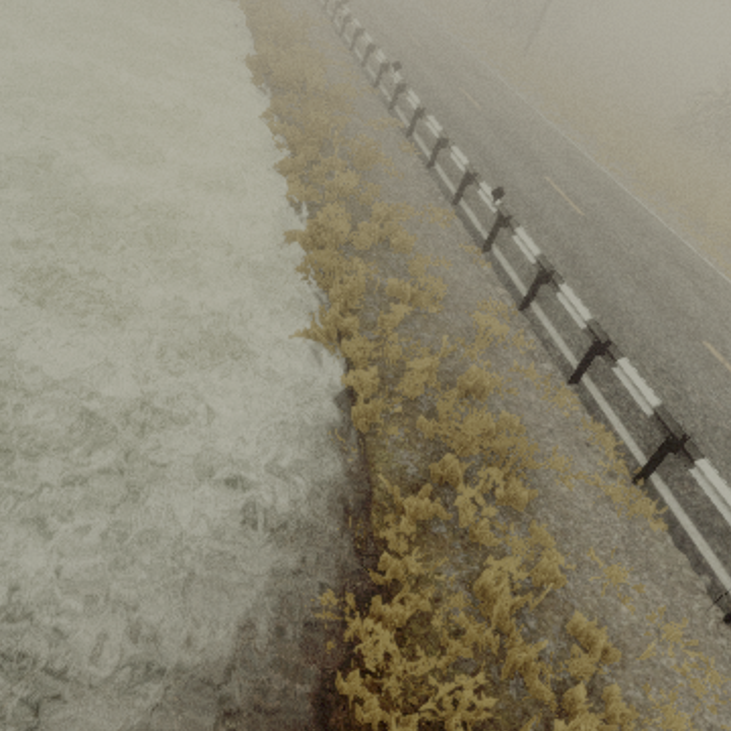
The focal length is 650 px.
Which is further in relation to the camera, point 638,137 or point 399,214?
point 638,137

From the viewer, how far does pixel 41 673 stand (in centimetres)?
533

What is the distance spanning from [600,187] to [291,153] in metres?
9.60

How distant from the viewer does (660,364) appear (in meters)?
11.4

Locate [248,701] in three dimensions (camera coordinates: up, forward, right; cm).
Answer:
(-280, 555, -97)

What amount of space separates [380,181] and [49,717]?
12.1m

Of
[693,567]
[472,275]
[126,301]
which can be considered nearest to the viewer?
[693,567]

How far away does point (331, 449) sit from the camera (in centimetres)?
811

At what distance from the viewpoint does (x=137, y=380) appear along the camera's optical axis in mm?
8257

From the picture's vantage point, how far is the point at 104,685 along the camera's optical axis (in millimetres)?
5388

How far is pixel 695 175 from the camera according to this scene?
24828 mm

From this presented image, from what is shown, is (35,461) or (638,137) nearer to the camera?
(35,461)

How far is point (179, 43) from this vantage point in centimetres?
1983

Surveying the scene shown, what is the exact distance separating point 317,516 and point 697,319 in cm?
1000

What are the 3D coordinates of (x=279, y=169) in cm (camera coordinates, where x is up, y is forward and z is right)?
(430, 1407, -187)

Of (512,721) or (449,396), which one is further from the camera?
(449,396)

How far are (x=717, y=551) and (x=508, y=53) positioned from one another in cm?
3005

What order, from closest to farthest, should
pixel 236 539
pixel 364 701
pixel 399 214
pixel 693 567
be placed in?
pixel 364 701
pixel 236 539
pixel 693 567
pixel 399 214

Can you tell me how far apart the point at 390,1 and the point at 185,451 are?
112ft

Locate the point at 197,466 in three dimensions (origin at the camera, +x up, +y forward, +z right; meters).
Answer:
(-1.12, 7.44, -1.89)

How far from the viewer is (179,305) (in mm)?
9764

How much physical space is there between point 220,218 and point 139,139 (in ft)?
11.1
